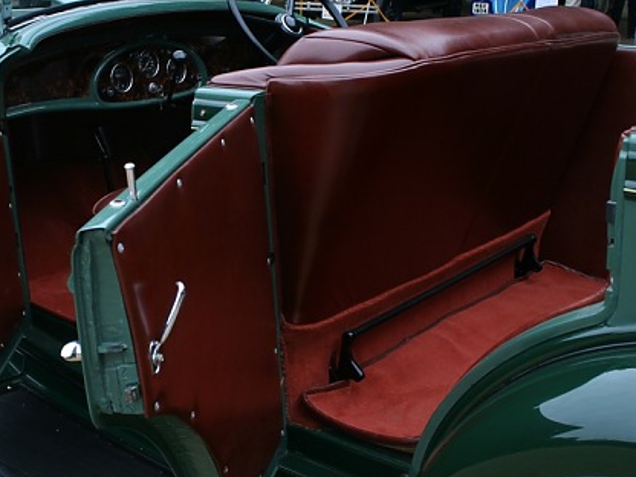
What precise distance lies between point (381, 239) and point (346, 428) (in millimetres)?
512

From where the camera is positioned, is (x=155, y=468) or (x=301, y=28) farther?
(x=301, y=28)

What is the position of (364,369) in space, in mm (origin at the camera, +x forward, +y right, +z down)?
(2567, 121, 345)

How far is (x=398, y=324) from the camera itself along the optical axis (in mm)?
2710

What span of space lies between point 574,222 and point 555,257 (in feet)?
0.47

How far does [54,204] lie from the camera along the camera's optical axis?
3.69 meters

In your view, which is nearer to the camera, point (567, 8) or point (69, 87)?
point (567, 8)

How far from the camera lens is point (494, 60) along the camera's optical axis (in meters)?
2.35

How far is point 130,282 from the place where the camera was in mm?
1595

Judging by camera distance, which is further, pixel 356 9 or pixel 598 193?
pixel 356 9

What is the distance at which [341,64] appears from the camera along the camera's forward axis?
6.97 ft

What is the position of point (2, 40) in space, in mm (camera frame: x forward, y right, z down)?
(2889, -978, -615)

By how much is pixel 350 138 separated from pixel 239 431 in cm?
69

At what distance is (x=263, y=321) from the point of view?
2078 millimetres

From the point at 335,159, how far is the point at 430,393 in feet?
2.30

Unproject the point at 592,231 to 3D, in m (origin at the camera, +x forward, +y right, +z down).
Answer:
(3.23, 0.88, -0.02)

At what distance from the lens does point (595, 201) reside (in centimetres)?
321

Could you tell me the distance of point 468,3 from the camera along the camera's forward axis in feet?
65.5

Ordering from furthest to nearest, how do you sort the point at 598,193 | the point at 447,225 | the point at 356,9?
1. the point at 356,9
2. the point at 598,193
3. the point at 447,225

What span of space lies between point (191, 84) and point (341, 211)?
5.60 feet

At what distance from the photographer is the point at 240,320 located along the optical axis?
6.44ft

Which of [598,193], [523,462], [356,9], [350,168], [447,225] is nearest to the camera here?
[523,462]

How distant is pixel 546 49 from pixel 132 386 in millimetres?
1471
